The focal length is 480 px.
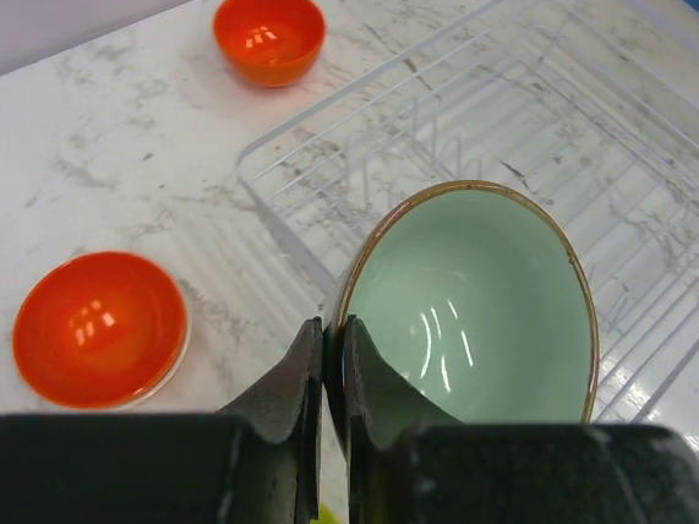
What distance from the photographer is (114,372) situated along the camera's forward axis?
341 mm

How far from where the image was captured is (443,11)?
0.587 m

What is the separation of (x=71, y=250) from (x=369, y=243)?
14.49 inches

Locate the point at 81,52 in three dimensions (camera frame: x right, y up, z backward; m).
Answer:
(-0.288, 0.226, -0.508)

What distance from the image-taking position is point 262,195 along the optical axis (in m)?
0.458

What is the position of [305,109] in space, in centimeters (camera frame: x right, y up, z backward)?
(-4.6, 15.8, -50.0)

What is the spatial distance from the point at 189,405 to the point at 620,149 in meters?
0.504

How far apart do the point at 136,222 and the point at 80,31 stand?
245mm

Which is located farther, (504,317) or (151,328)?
(151,328)

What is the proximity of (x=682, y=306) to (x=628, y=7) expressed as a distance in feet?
1.343

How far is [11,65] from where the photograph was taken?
493mm

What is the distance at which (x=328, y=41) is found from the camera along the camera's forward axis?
54.9 centimetres

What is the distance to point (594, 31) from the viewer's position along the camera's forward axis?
59.8cm

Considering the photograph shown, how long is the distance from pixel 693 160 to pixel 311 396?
0.598 meters

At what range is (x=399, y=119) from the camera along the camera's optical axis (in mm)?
511

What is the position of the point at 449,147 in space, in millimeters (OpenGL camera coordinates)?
(104, 119, -503)

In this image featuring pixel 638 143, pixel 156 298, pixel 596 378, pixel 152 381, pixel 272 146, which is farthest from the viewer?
pixel 638 143

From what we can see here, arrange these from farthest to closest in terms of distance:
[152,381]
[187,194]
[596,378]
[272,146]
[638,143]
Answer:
[638,143]
[272,146]
[187,194]
[152,381]
[596,378]

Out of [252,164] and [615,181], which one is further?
[615,181]

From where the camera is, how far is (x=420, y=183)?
48.1 centimetres

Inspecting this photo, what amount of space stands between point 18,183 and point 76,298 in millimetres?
174

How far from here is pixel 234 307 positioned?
410mm
